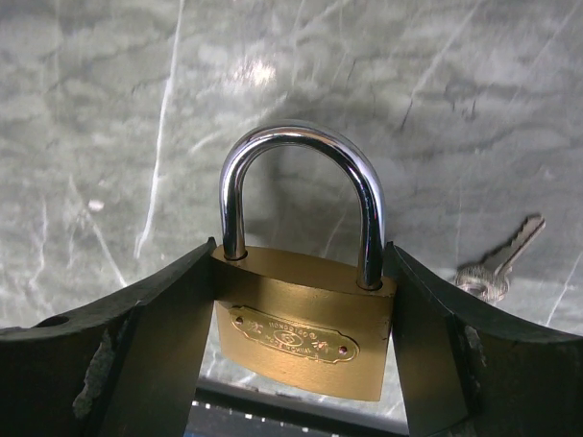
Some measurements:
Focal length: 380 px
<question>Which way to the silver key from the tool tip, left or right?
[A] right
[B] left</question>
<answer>A</answer>
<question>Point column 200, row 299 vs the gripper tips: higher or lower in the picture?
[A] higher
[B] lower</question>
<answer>B</answer>
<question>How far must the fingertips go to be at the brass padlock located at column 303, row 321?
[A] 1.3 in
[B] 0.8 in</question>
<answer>A</answer>
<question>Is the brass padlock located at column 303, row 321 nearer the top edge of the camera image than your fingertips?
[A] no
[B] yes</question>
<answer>A</answer>
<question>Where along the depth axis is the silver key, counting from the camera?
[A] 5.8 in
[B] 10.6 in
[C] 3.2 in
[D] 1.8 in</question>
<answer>A</answer>
